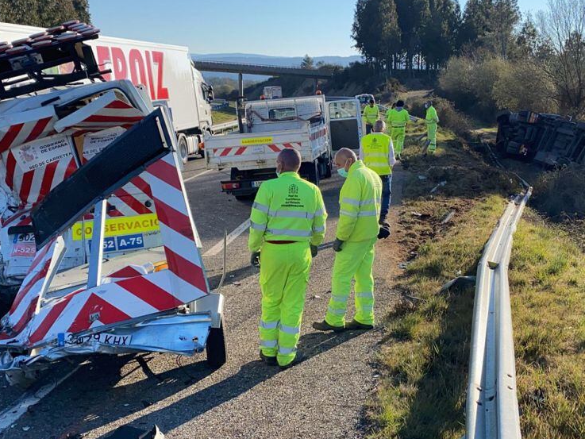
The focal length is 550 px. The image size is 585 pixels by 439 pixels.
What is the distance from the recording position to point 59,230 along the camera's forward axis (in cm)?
397

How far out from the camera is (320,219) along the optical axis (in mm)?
4602

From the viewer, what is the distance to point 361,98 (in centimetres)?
2258

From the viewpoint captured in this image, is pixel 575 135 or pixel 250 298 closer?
pixel 250 298

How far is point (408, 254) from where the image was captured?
7748mm

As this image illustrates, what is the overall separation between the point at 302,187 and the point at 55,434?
248 centimetres

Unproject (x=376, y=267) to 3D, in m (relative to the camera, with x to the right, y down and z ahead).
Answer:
(1.10, 0.62, 7.14)

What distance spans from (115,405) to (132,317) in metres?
0.63

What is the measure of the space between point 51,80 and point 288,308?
3.13 meters

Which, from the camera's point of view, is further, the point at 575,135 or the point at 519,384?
the point at 575,135

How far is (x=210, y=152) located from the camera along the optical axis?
35.5 ft

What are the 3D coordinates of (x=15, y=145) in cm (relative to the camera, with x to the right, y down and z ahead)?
(-250, -67, 501)

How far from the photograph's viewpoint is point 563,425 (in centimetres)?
322

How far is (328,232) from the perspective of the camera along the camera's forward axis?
28.5ft

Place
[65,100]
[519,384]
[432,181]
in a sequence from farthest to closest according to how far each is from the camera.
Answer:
[432,181] > [65,100] > [519,384]

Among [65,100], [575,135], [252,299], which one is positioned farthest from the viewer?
[575,135]

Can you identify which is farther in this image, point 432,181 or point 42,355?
point 432,181

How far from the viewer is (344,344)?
484cm

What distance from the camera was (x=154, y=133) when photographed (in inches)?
154

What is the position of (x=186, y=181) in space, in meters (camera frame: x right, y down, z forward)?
(-2.77, -0.99, 14.40)

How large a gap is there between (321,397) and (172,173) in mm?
1981

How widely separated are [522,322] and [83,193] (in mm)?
3778

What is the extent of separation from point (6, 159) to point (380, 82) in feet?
215
